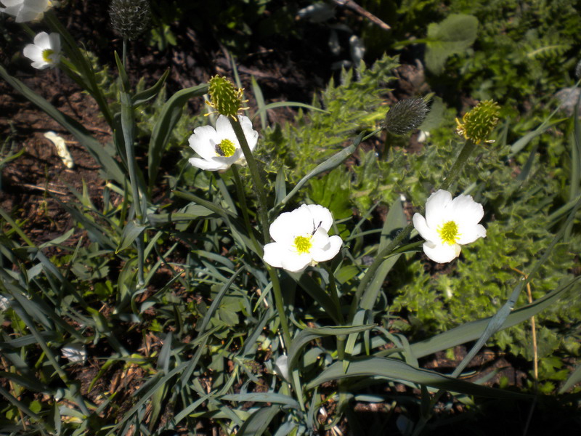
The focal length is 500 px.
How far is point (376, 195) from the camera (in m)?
0.257
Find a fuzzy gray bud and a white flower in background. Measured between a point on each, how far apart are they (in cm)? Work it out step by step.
Fuzzy gray bud: at (406, 115), depth ~ 18.1 cm
White flower in background: at (449, 224), depth ~ 17.3 cm
Gap in the image plane ~ 4.1 cm
Depth gap = 18.1 - 17.3 = 0.8 cm
Straight-line distance = sqrt(gap in the image plane**2 + depth gap**2) = sqrt(4.1**2 + 0.8**2) = 4.2 cm
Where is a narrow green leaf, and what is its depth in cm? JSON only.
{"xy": [409, 376], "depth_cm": 17.1}
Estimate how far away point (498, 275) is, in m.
0.252
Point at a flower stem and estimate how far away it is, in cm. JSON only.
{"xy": [263, 224], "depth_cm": 17.7}
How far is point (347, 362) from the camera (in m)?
0.195
